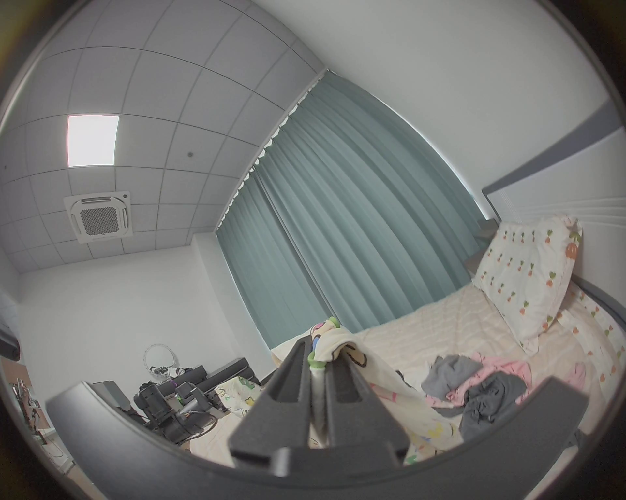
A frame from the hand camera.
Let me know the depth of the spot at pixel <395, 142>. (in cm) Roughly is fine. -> 123 centimeters
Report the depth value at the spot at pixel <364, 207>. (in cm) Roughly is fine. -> 149 centimeters
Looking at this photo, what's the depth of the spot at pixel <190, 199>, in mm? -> 2140 millimeters
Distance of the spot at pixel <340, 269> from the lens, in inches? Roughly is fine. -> 67 inches
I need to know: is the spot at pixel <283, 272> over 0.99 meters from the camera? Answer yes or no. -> yes
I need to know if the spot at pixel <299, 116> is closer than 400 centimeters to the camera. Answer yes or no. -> yes
